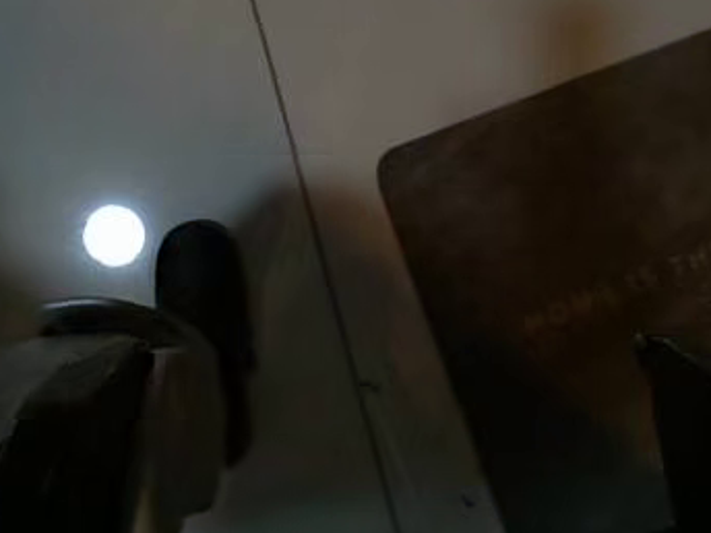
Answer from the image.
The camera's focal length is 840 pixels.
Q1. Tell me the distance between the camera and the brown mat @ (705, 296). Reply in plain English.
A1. The range from the camera to the brown mat @ (705, 296) is 27.1 inches.

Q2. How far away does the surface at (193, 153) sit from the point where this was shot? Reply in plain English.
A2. The surface at (193, 153) appears at a camera distance of 25.6 inches.

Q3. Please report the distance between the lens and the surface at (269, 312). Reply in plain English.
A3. Looking through the camera, the surface at (269, 312) is about 26.2 inches away.

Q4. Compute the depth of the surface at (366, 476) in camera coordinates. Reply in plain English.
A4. The distance from the camera to the surface at (366, 476) comes out to 27.0 inches.

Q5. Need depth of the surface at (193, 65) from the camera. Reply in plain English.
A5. The camera depth at the surface at (193, 65) is 25.4 inches.

